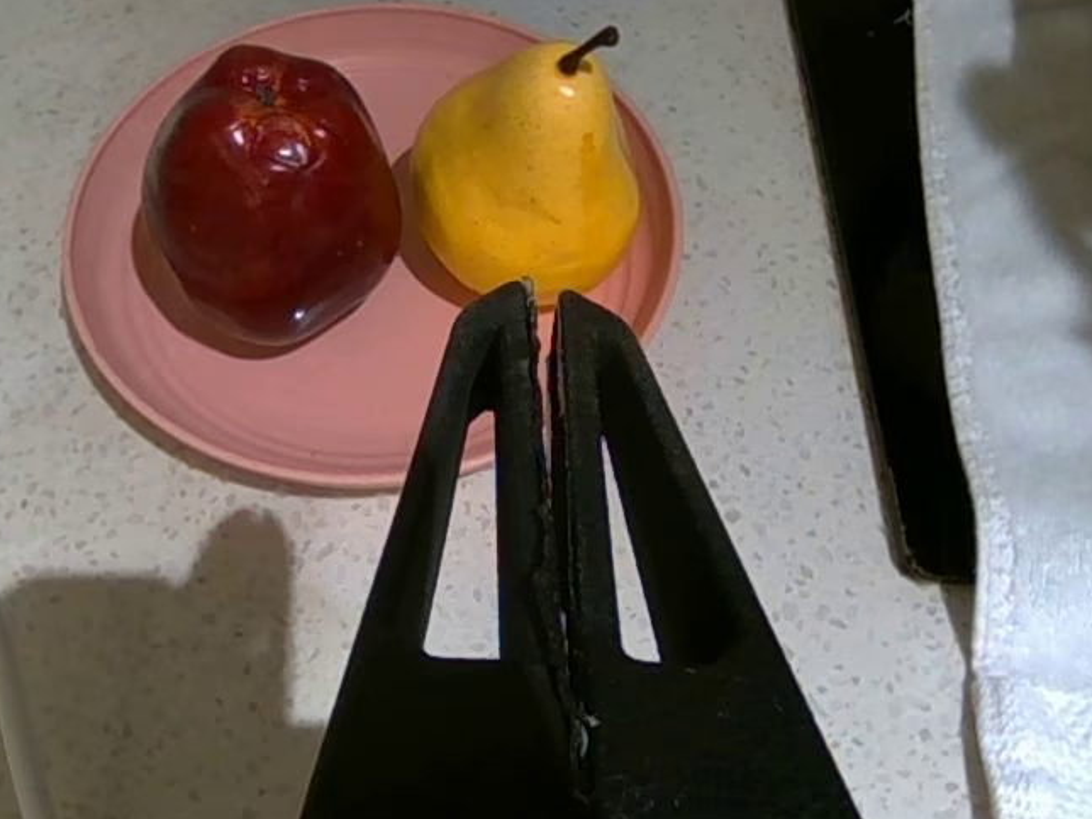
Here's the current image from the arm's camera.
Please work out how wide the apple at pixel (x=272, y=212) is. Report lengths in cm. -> Roughly 7.0 cm.
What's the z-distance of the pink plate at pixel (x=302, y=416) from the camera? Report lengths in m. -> Roughly 0.350 m from the viewpoint.
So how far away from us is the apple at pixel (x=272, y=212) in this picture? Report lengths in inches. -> Maybe 12.0 in.
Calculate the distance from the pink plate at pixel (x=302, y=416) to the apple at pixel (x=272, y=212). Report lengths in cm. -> Approximately 7.4 cm.
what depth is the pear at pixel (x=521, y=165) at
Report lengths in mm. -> Somewhere near 317 mm.
